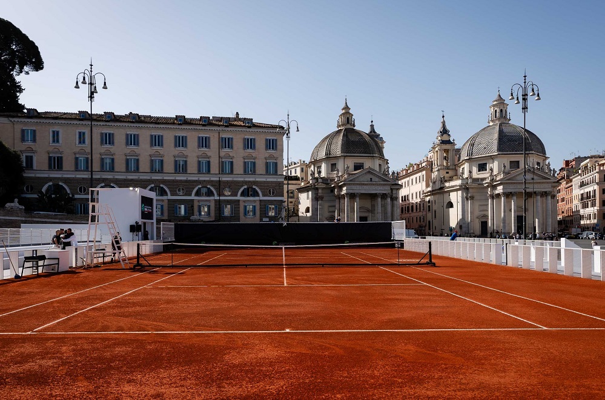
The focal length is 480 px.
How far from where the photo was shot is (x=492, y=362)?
799 cm

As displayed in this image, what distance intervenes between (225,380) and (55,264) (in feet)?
62.2

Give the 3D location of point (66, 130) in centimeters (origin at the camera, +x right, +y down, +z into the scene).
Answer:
(-2968, -875, 6056)

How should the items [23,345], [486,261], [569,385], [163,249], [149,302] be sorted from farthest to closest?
[163,249], [486,261], [149,302], [23,345], [569,385]

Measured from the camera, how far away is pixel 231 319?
11680mm

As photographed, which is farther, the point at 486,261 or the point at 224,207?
the point at 224,207

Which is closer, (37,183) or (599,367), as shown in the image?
(599,367)

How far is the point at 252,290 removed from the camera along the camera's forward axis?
1669 centimetres

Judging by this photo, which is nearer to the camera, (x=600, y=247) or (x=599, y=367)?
(x=599, y=367)

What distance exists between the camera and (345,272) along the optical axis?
23.3 metres

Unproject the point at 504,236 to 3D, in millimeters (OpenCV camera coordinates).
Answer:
(28803, 5174, 68625)

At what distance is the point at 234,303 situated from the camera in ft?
46.0

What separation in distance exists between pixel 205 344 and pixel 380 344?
334cm

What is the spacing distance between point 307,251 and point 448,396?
112 feet

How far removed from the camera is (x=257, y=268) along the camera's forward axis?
25391mm

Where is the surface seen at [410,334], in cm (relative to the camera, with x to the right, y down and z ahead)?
(224, 279, 1002)

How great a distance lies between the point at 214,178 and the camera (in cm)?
6347

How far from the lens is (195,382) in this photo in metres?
7.03

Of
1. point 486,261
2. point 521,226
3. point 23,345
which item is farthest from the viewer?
point 521,226

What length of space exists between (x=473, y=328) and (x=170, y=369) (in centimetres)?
648

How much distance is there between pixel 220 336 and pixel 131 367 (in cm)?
231

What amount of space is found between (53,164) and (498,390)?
63.6 meters

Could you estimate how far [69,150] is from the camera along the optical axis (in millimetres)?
60500
